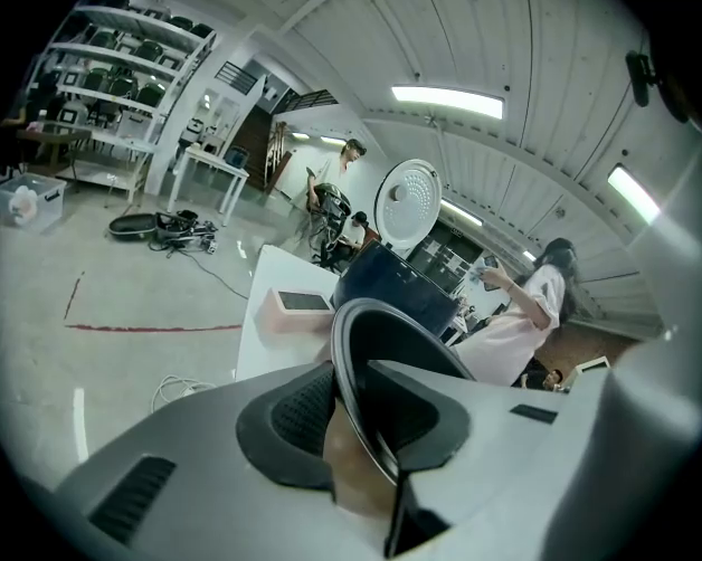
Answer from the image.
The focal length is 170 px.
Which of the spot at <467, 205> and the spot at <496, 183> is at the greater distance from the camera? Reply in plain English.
It's the spot at <467, 205>.
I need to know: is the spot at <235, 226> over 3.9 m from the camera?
No.
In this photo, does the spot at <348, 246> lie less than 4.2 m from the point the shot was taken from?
Yes.
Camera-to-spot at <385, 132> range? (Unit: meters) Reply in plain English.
That's 2.67 m.
